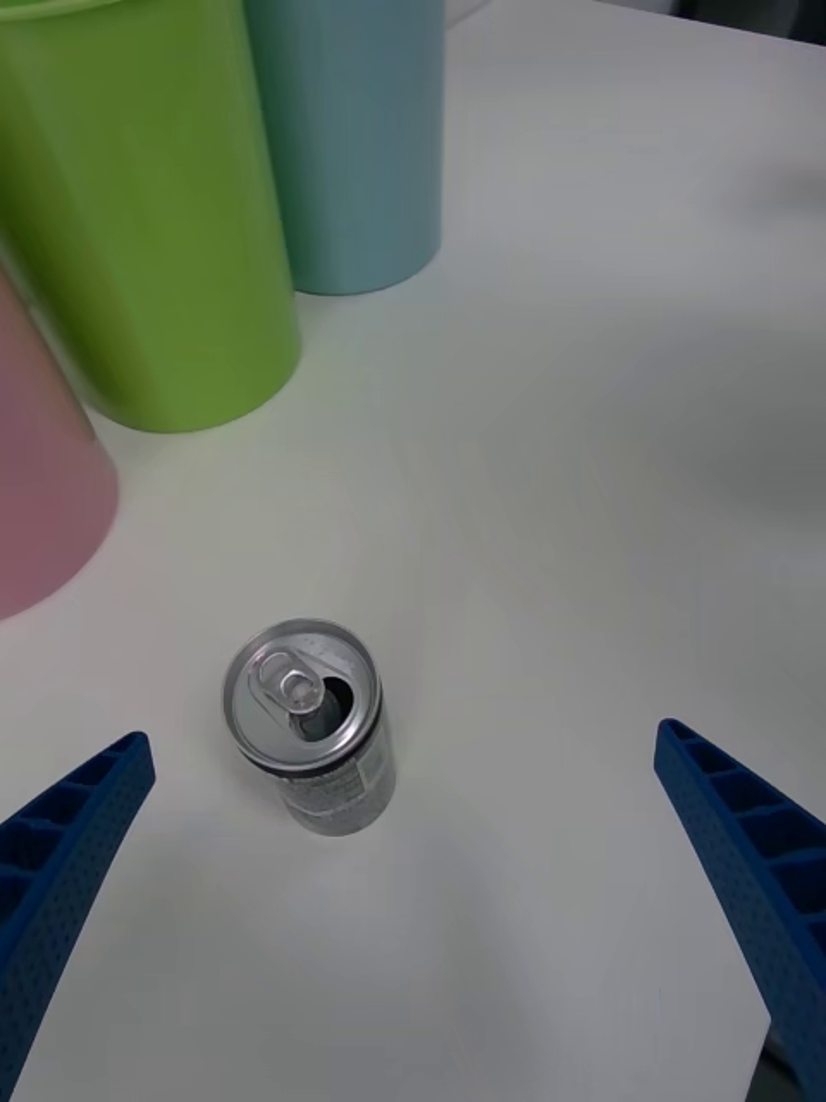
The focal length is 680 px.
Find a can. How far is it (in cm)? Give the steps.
Pixel: (317, 710)
Opposite edges: (244, 752), (382, 706)
Size in the image = √((382 − 244)² + (752 − 706)²) = 145 px
Physical size ≈ 4.6 cm
Depth = focal length × physical size / size in the image = 680 × 4.6 / 145 = 21.6 cm
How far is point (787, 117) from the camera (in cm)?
61.7
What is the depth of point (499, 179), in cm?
57.6
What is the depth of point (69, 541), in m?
0.36
